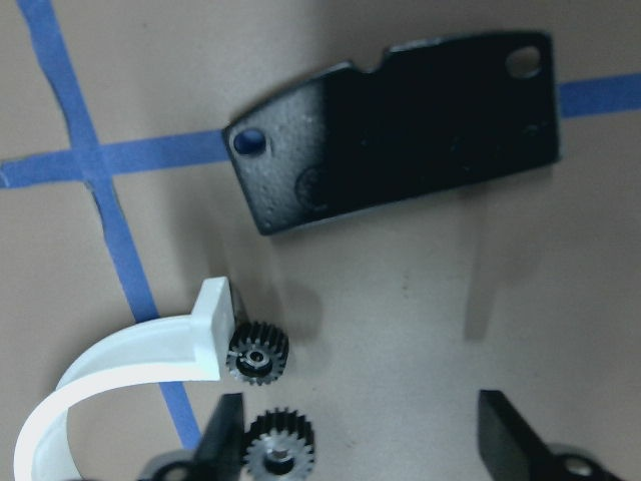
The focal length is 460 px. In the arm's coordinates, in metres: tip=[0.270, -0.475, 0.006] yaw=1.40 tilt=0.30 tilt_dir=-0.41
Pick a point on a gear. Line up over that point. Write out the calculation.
Gear: at (258, 346)
Where the gripper would land: (359, 375)
Offset right in the image ≈ -0.035 m
Offset up in the image ≈ 0.021 m
Image right, in the arm's axes = (cos(yaw), sin(yaw)) = (cos(1.40), sin(1.40)) = (0.170, 0.985)
Image up, in the arm's axes = (-sin(yaw), cos(yaw)) = (-0.985, 0.170)
Move = offset right × image right + offset up × image up = -0.035 × (0.170, 0.985) + 0.021 × (-0.985, 0.170) = (-0.027, -0.031) m
Goal = tip + move = (0.270, -0.475) + (-0.027, -0.031) = (0.243, -0.506) m
Distance to move = √((-0.027)² + (-0.031)²) = 0.041 m
Lined up to begin with (within 0.02 m)? 0.041 ≥ 0.02, so no
